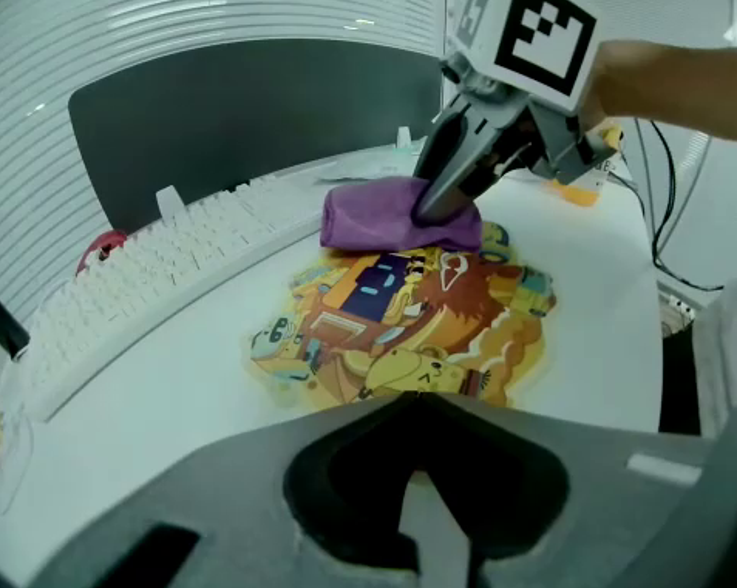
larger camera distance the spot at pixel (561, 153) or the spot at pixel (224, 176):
the spot at pixel (224, 176)
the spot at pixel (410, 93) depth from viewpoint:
48.5 cm
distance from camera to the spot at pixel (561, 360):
10.5 cm
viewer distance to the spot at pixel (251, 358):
13.7 cm
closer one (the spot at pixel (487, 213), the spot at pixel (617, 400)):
the spot at pixel (617, 400)
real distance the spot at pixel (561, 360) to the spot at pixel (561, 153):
13.5 cm
